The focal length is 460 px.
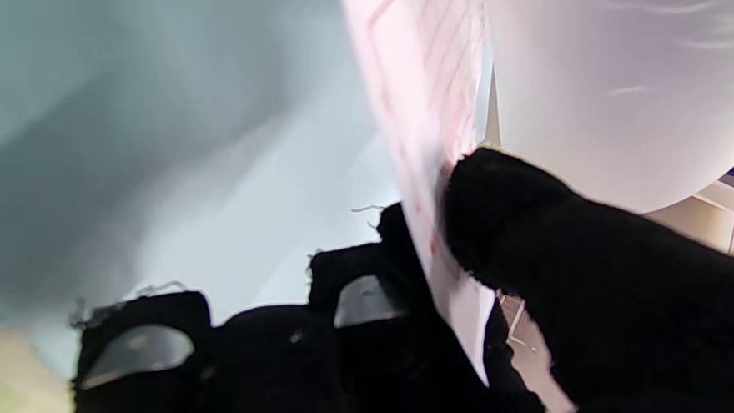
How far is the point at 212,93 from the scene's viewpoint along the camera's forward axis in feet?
0.386

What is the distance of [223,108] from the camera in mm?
123

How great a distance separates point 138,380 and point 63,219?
0.040 m

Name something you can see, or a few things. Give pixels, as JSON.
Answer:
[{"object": "raised cover", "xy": [657, 44]}]

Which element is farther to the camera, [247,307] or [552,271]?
[247,307]

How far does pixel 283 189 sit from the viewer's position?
0.527ft

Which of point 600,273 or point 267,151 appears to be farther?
point 267,151

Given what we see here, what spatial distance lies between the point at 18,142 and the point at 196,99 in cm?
3.9

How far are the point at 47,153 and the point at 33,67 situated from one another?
0.050 ft

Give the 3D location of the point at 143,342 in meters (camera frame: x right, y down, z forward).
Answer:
(-0.038, 0.024, 0.079)

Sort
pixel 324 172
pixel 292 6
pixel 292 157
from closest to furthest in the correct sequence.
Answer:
pixel 292 6
pixel 292 157
pixel 324 172

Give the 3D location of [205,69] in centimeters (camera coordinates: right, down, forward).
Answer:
(-3.8, -3.2, 11.3)

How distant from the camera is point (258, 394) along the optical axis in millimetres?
68

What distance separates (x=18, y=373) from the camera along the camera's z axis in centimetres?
9.7

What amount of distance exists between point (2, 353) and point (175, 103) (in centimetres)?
6.2

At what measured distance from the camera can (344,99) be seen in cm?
17.5

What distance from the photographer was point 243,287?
0.523 feet

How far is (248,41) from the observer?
0.123 metres
